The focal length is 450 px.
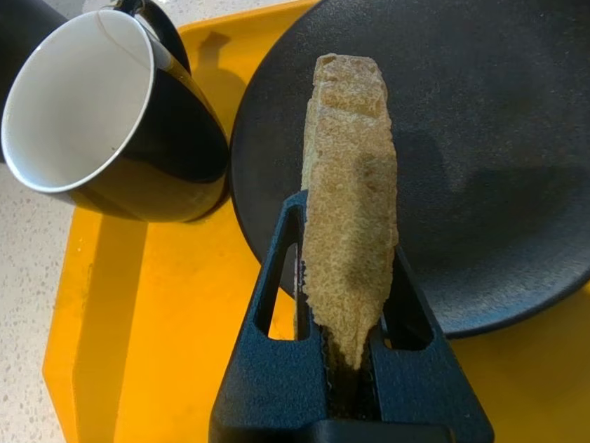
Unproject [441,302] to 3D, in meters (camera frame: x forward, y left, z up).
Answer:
(0.197, -0.064, -0.036)

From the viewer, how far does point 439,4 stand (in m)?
0.235

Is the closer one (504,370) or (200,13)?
(504,370)

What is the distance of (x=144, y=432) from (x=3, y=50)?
0.256 metres

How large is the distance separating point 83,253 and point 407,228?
0.183m

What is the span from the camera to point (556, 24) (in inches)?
8.27

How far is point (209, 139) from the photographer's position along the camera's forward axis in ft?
0.749

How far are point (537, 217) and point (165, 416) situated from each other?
0.213 meters

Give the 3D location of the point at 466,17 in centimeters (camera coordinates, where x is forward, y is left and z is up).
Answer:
(22.9, -8.6, 10.2)

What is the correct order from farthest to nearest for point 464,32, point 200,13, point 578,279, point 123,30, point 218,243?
point 200,13 → point 218,243 → point 464,32 → point 123,30 → point 578,279

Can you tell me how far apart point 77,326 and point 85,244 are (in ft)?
0.153

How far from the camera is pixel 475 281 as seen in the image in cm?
19.7

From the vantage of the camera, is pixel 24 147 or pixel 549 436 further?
pixel 24 147

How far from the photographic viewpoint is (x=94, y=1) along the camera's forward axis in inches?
14.10

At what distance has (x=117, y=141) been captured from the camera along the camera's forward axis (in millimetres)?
251

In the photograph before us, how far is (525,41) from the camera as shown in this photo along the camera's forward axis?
216 millimetres

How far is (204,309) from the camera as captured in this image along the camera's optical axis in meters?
0.254

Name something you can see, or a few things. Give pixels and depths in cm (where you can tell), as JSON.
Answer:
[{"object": "bread", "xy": [351, 187]}, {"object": "plate", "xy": [501, 116], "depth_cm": 21.4}]
